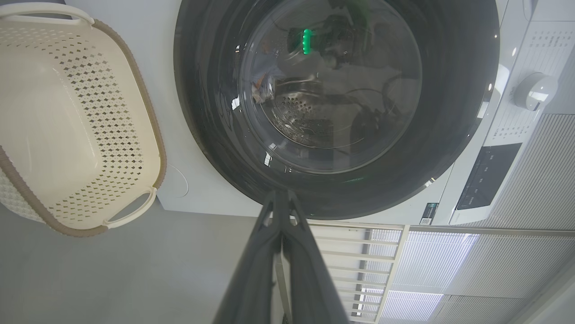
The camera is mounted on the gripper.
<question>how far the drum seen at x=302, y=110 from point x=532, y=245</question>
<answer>Roughly 83.2 centimeters.</answer>
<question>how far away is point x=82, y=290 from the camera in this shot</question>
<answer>Roughly 38.9 centimeters.</answer>
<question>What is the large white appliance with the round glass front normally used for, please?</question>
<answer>Washing clothes</answer>
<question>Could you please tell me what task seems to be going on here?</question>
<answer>The gripper seems to be in the middle of a laundry task at a front-loading washing machine.</answer>
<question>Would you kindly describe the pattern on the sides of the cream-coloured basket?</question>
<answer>Its sides are covered with rows of small holes.</answer>
